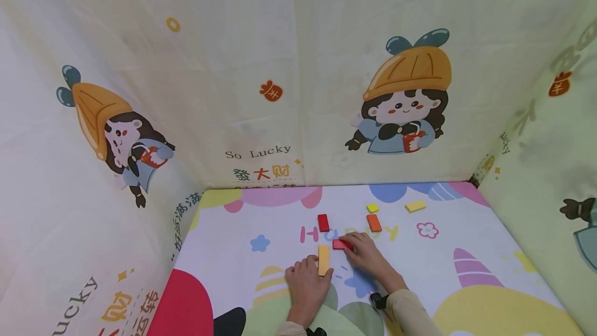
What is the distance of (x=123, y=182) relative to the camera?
52.2cm

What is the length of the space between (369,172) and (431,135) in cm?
22.7

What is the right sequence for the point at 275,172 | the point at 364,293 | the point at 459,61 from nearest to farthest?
the point at 459,61 → the point at 364,293 → the point at 275,172

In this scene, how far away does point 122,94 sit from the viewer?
1.866 ft

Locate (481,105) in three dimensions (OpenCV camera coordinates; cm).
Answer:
(48.4, -18.2, 57.2)

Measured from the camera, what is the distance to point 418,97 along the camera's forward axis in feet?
1.859

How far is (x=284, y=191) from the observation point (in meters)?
0.807

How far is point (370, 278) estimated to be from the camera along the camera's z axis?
0.571 meters

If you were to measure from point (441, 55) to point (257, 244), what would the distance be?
732 millimetres

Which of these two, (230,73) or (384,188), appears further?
(384,188)

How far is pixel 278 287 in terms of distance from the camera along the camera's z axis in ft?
1.868

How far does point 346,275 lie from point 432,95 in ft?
1.901

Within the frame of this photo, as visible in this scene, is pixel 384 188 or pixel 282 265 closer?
pixel 282 265

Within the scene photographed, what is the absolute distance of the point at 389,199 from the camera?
0.732 metres

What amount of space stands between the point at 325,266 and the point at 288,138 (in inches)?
16.72

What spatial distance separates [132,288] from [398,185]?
864 mm

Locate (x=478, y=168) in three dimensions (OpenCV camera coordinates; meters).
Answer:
(0.647, 0.003, 0.778)

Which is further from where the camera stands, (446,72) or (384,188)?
(384,188)

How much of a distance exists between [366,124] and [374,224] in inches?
13.49

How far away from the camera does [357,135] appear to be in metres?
0.662

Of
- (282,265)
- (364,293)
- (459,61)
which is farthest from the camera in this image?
(282,265)

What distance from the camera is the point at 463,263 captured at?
1.907ft

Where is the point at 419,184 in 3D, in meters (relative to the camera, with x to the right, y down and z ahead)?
(0.432, 0.069, 0.776)
